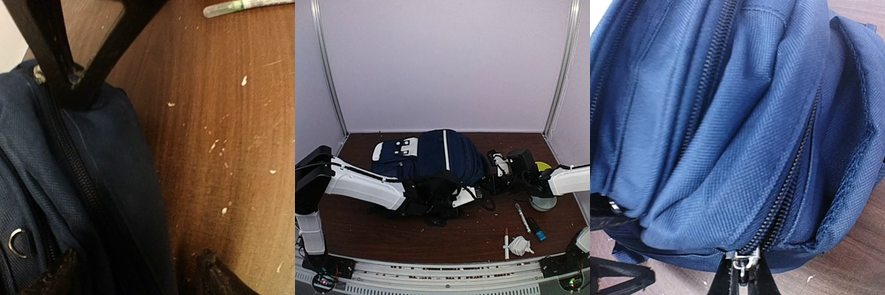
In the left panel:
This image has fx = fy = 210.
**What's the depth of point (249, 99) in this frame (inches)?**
5.9 in

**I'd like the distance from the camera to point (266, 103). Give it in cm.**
14.1 cm

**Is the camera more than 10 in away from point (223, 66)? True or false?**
false

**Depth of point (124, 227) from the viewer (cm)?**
9.1 cm

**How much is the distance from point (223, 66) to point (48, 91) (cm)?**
14.5 cm

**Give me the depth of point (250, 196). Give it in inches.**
5.2 in

